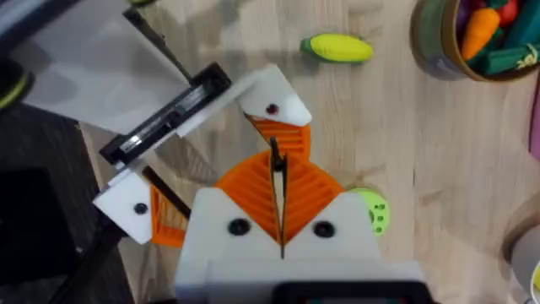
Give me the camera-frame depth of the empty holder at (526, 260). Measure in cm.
It's about 47.6 cm away.
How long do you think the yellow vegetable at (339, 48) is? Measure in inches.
3.6 in or so.
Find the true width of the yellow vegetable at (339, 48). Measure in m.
Approximately 0.035 m.
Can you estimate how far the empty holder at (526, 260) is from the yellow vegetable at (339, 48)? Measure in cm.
44.0 cm or so.
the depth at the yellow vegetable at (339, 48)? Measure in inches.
Roughly 14.7 in.
